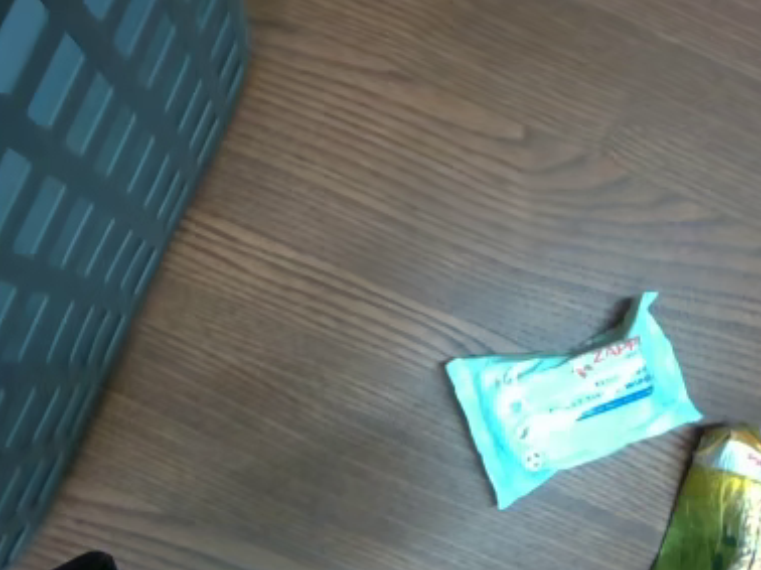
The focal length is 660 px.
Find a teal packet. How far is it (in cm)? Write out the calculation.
Location: (558, 407)
Edges: (473, 436), (675, 360)
Apparent span = √((675 − 473)² + (436 − 360)²) = 216 px
True span ≈ 12.3 cm
Distance = focal length × true span / apparent span = 660 × 12.3 / 216 = 37.6 cm
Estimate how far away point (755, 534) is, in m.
0.34
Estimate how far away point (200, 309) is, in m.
0.36
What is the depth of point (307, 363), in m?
0.37
